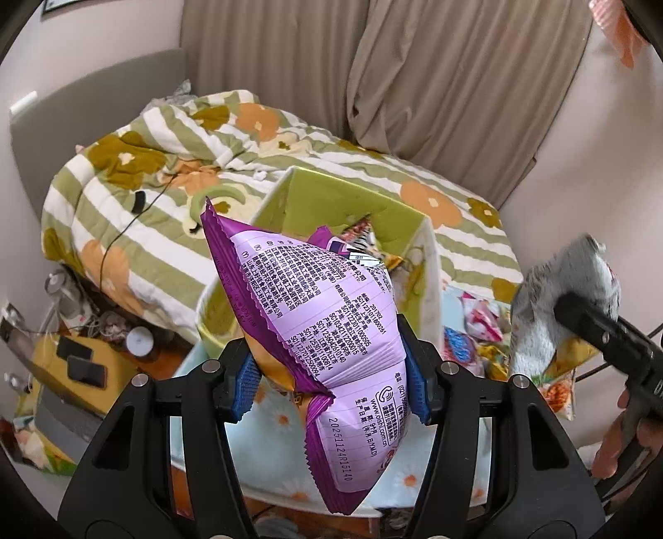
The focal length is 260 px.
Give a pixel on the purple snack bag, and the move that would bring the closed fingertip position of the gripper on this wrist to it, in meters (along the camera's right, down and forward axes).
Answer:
[331,331], offset (0.001, -0.010, -0.051)

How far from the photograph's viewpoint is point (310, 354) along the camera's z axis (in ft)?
0.26

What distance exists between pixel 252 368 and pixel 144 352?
1019 mm

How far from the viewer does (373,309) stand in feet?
0.28

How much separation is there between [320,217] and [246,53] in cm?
122.8

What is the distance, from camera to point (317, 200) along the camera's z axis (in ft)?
1.42

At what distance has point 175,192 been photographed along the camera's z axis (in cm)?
72.8

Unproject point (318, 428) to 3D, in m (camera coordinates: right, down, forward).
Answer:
(-0.004, 0.061, 0.074)

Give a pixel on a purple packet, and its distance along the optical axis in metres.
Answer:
(319, 314), 0.080 metres

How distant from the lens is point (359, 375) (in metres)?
0.08

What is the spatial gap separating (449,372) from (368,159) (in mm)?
1116

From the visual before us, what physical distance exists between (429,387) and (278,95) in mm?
1516

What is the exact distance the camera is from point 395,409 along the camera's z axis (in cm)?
7.8

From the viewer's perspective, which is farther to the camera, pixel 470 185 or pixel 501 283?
pixel 470 185

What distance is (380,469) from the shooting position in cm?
7.3

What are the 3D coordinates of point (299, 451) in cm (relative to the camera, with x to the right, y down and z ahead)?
(-3.7, 24.4, 24.4)

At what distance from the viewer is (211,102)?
95.1cm

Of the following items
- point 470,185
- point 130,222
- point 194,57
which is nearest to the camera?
point 130,222

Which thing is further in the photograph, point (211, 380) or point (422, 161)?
point (422, 161)

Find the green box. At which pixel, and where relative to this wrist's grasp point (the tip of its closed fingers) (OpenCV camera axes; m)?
(352,203), offset (0.039, -0.120, 0.302)
